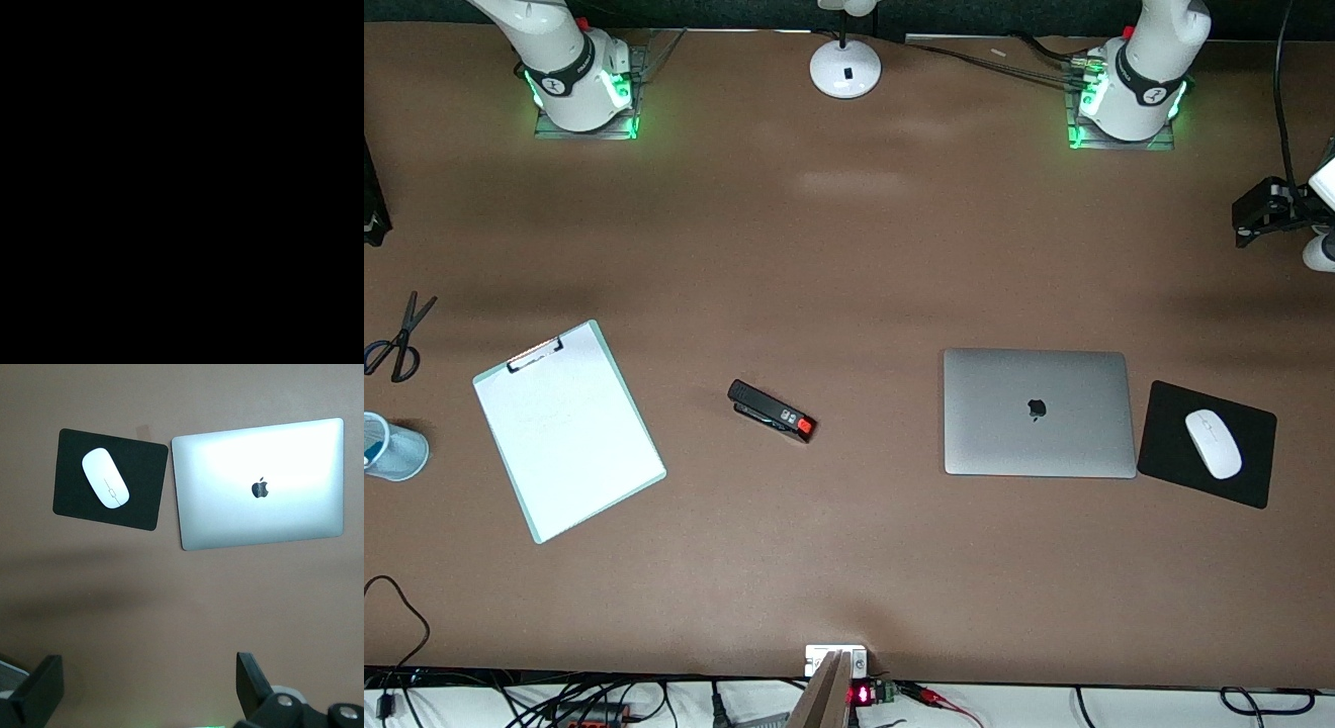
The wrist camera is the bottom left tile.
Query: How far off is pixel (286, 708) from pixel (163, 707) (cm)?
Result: I'd say 62.9 cm.
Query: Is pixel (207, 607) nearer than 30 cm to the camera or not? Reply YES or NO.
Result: NO
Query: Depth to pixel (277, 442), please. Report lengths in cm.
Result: Pixel (277, 442) sits about 53.1 cm away.
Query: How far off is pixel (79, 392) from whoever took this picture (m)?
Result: It's 0.524 m away.
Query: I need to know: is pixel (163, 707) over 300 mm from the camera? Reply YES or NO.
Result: YES
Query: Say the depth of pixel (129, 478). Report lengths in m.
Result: Looks like 0.551 m.
